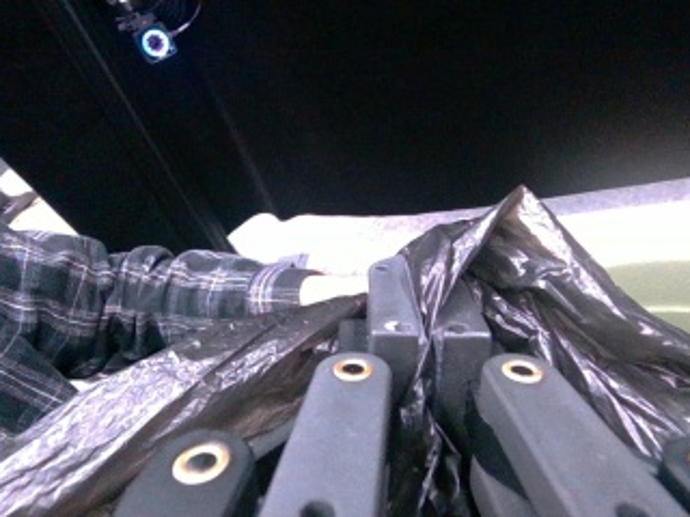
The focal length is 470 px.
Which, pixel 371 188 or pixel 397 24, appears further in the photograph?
pixel 371 188

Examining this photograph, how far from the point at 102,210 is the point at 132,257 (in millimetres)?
635

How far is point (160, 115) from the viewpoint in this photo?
1.17 metres

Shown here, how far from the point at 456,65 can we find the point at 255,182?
65.2 centimetres

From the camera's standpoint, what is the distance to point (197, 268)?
47.7 centimetres

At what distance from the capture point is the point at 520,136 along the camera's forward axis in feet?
3.68

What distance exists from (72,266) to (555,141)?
1056mm

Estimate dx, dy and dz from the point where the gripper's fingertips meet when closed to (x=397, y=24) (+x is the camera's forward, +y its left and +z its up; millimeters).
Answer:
(895, -102, 513)

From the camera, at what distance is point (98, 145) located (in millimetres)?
1041

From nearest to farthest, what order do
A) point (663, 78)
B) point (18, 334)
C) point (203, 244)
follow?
point (18, 334) < point (663, 78) < point (203, 244)

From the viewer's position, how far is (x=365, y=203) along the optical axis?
1.36 meters

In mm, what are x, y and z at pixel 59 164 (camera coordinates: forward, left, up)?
(952, 570, 188)

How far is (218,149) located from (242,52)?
290 mm

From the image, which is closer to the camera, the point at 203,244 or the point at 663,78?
the point at 663,78

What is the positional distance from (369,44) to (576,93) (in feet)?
1.56

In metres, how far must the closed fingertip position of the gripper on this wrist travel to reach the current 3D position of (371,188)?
1.23

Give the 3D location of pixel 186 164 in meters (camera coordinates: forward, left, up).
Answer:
(1.260, 0.420, 0.249)

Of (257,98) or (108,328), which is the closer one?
(108,328)

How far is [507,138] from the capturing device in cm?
113.5

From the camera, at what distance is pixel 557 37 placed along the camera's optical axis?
0.96 metres

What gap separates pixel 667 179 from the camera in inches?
44.28

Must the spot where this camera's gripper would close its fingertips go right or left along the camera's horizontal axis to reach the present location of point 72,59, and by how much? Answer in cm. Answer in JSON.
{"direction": "left", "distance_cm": 57.8}

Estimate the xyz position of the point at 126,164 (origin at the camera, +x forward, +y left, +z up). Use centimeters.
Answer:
(110.7, 50.9, 21.9)

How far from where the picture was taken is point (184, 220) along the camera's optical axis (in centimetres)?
124.5

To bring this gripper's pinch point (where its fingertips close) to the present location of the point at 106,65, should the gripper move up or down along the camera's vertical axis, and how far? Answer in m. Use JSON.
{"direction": "up", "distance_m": 0.422}

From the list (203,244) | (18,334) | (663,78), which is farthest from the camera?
(203,244)

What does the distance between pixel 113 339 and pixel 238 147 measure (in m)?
0.93
